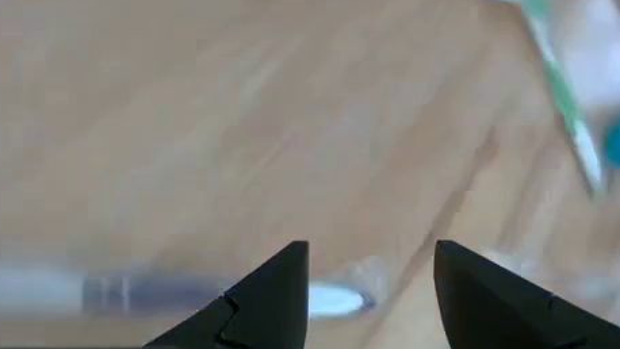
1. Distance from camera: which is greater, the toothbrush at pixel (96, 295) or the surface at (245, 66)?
surface at (245, 66)
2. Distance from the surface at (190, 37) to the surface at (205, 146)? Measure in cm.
4.2
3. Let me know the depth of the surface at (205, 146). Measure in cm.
16.7
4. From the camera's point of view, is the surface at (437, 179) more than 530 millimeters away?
no
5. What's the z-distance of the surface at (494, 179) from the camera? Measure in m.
0.274
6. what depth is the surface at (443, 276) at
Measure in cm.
9.7
